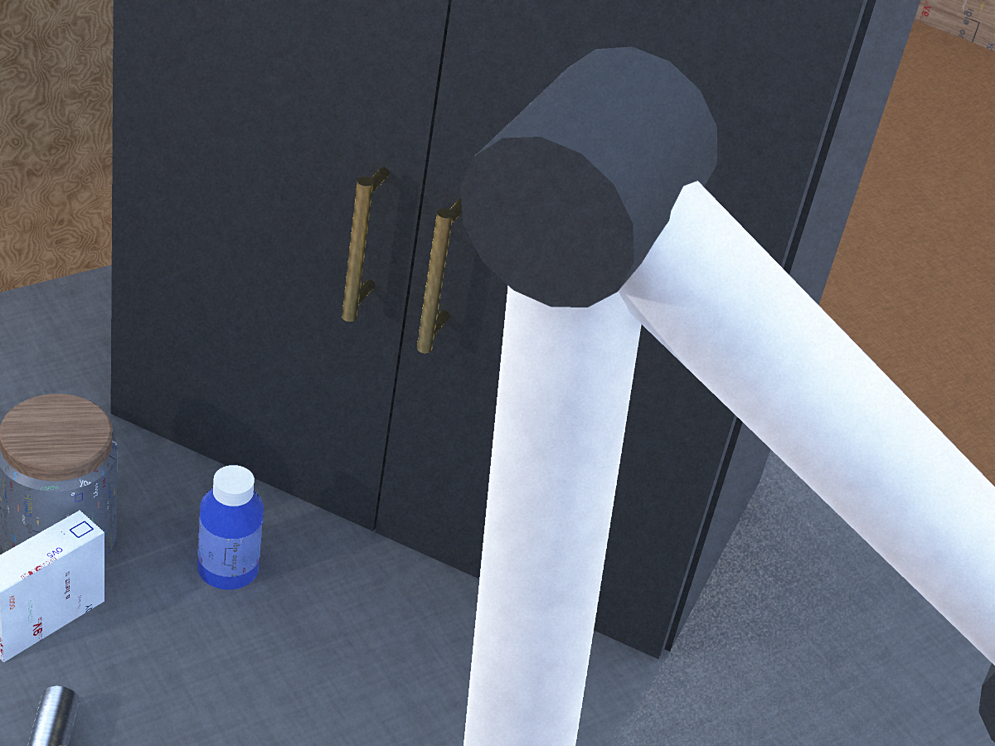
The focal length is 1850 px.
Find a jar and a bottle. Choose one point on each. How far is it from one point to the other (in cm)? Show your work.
Jar: pixel (56, 467), depth ≈ 133.0 cm
Bottle: pixel (230, 530), depth ≈ 137.7 cm
Gap across the image ≈ 12.7 cm
Depth gap = 137.7 - 133.0 = 4.7 cm
Distance = sqrt(gap across the image^2 + depth gap^2) = sqrt(12.7^2 + 4.7^2) = 13.5 cm
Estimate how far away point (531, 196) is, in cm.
63.3
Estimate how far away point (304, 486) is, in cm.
148.8
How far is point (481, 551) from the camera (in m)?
1.443
